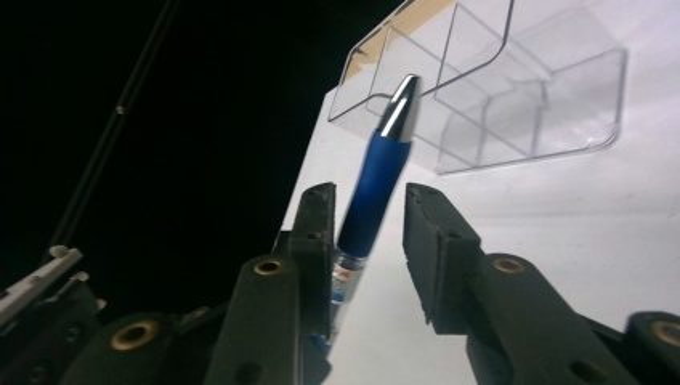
d(the pen seen at 377,183, the surface at 387,159): 0.8 cm
range to the organizer seen at 515,89: 14.8 cm
the organizer seen at 515,89 distance from the surface at 597,39: 6.5 cm
less depth (the surface at 250,247 vs the surface at 656,77): The surface at 656,77
depth of the pen seen at 377,183: 9.2 cm
lens-to-surface at 571,275 distance: 16.5 cm
